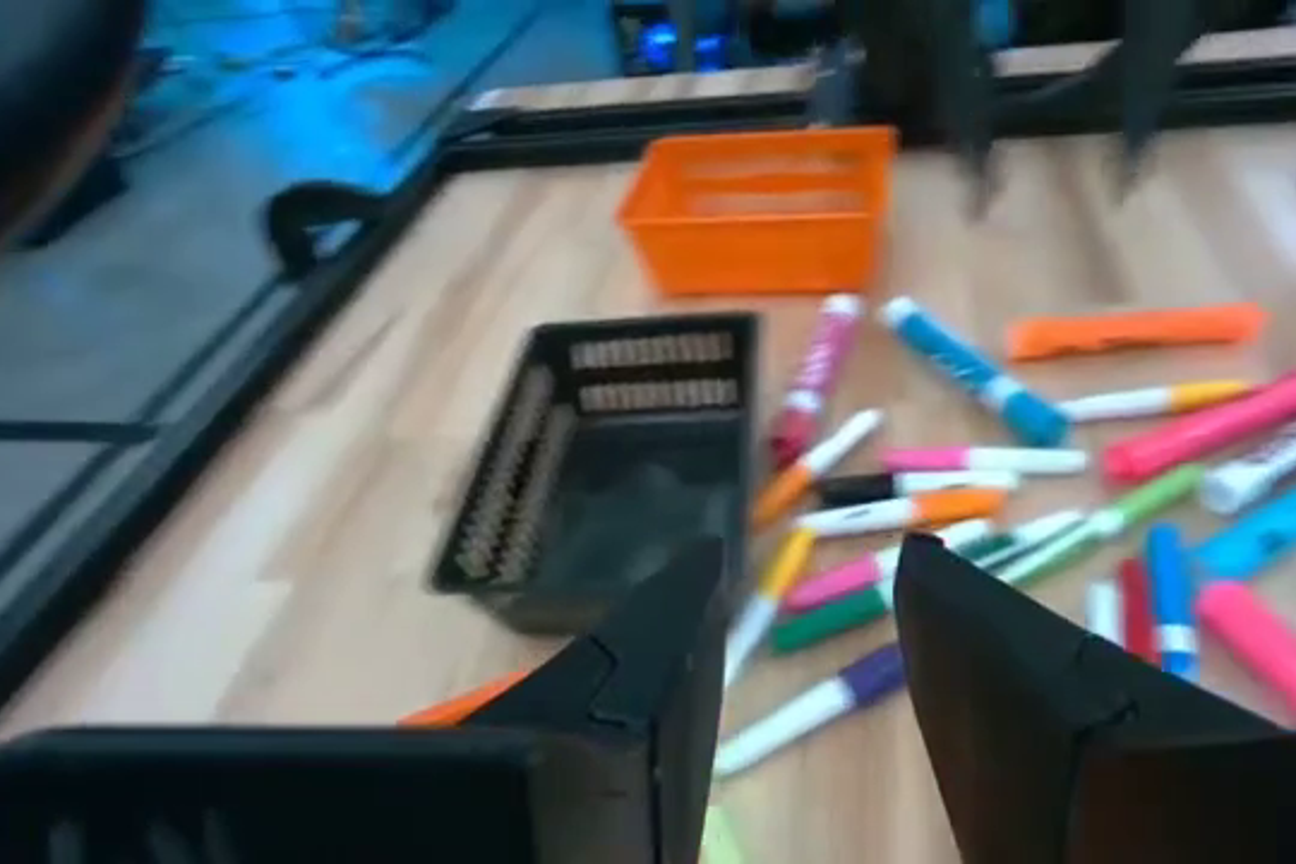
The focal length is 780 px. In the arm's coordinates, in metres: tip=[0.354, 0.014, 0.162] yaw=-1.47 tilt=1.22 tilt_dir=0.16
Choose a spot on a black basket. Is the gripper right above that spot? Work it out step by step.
Black basket: pixel (608, 481)
Where the gripper would land: below the image
Gap right in the image ≈ -0.102 m
Gap up in the image ≈ 0.197 m
Image right, in the arm's axes = (cos(yaw), sin(yaw)) = (cos(-1.47), sin(-1.47)) = (0.101, -0.995)
Image up, in the arm's axes = (-sin(yaw), cos(yaw)) = (0.995, 0.101)
Move = gap right · image right + gap up · image up = -0.102 · (0.101, -0.995) + 0.197 · (0.995, 0.101) = (0.186, 0.121) m
New position = tip + move = (0.354, 0.014) + (0.186, 0.121) = (0.540, 0.135) m
Length of the move = √(0.186² + 0.121²) = 0.222 m
Lined up (within 0.02 m)? 0.222 ≥ 0.02, so no
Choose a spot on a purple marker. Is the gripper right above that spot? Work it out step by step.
Purple marker: pixel (870, 680)
Where the gripper would land: below the image
Gap right in the image ≈ 0.008 m
Gap up in the image ≈ 0.083 m
Image right, in the arm's axes = (cos(yaw), sin(yaw)) = (cos(-1.47), sin(-1.47)) = (0.101, -0.995)
Image up, in the arm's axes = (-sin(yaw), cos(yaw)) = (0.995, 0.101)
Move = gap right · image right + gap up · image up = 0.008 · (0.101, -0.995) + 0.083 · (0.995, 0.101) = (0.083, 0.000) m
New position = tip + move = (0.354, 0.014) + (0.083, 0.000) = (0.437, 0.014) m
Length of the move = √(0.083² + 0.000²) = 0.083 m
Lined up (within 0.02 m)? 0.083 ≥ 0.02, so no
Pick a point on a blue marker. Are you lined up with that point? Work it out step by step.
Blue marker: pixel (1040, 428)
Where the gripper would land: below the image
Gap right in the image ≈ 0.097 m
Gap up in the image ≈ 0.194 m
Image right, in the arm's axes = (cos(yaw), sin(yaw)) = (cos(-1.47), sin(-1.47)) = (0.101, -0.995)
Image up, in the arm's axes = (-sin(yaw), cos(yaw)) = (0.995, 0.101)
Move = gap right · image right + gap up · image up = 0.097 · (0.101, -0.995) + 0.194 · (0.995, 0.101) = (0.203, -0.077) m
New position = tip + move = (0.354, 0.014) + (0.203, -0.077) = (0.557, -0.063) m
Length of the move = √(0.203² + (-0.077)²) = 0.217 m
Lined up (within 0.02 m)? 0.217 ≥ 0.02, so no
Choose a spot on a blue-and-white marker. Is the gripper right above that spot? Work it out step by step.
Blue-and-white marker: pixel (1167, 565)
Where the gripper would land: below the image
Gap right in the image ≈ 0.123 m
Gap up in the image ≈ 0.118 m
Image right, in the arm's axes = (cos(yaw), sin(yaw)) = (cos(-1.47), sin(-1.47)) = (0.101, -0.995)
Image up, in the arm's axes = (-sin(yaw), cos(yaw)) = (0.995, 0.101)
Move = gap right · image right + gap up · image up = 0.123 · (0.101, -0.995) + 0.118 · (0.995, 0.101) = (0.130, -0.110) m
New position = tip + move = (0.354, 0.014) + (0.130, -0.110) = (0.484, -0.096) m
Length of the move = √(0.130² + (-0.110)²) = 0.170 m
Lined up (within 0.02 m)? 0.170 ≥ 0.02, so no
